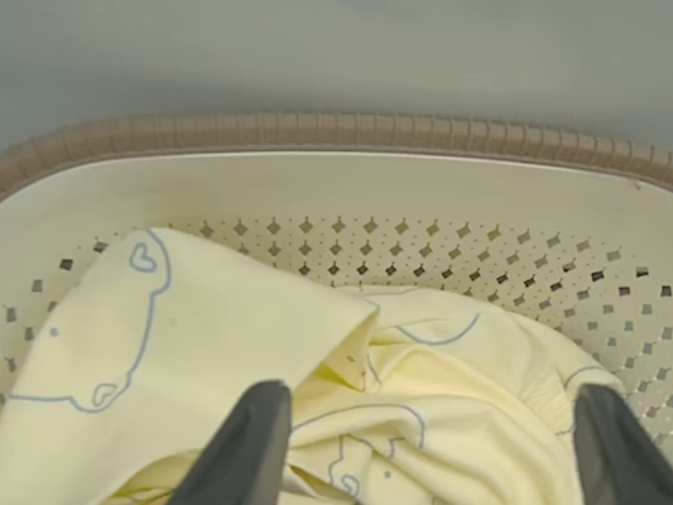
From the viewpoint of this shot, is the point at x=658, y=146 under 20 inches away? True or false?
True
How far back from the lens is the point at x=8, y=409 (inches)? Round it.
10
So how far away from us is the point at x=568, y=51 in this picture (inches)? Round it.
9
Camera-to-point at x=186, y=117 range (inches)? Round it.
10
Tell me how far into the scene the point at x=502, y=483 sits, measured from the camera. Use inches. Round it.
11
